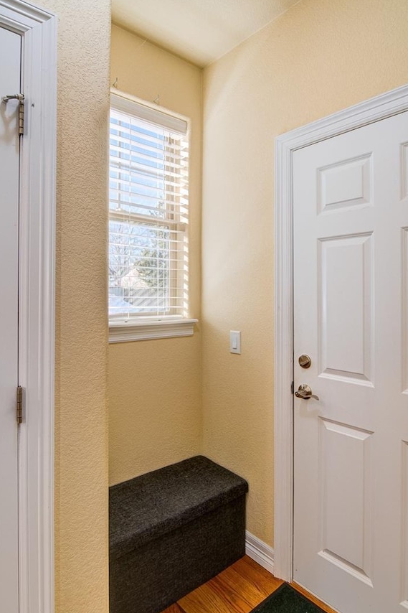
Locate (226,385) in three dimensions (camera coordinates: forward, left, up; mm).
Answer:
(2013, -130, -466)

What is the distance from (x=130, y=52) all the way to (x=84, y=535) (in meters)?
2.20

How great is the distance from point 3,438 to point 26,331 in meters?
0.29

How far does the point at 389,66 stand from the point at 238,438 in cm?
183

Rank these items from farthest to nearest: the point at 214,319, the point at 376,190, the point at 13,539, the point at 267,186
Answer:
1. the point at 214,319
2. the point at 267,186
3. the point at 376,190
4. the point at 13,539

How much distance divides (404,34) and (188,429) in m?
2.12

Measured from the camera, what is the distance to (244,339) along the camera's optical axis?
6.26ft

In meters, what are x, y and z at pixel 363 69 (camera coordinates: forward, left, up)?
(1.43, -0.64, 0.95)

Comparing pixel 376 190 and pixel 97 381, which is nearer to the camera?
pixel 97 381

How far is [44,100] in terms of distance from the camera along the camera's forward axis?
3.24ft

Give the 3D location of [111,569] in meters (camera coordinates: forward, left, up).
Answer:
(1.35, 0.37, -1.04)

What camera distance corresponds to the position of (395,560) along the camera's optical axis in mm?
1296

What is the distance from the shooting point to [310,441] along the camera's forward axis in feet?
5.19

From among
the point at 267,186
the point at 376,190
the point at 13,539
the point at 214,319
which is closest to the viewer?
the point at 13,539

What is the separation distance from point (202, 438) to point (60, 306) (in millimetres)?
1485

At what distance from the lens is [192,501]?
1634mm

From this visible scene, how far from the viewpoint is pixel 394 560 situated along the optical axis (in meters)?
1.30

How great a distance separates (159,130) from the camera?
2.05m

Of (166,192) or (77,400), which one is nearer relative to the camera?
(77,400)

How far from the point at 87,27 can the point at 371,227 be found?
1190mm

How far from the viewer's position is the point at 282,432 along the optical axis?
167 cm

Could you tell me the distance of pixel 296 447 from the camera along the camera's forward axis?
5.37ft
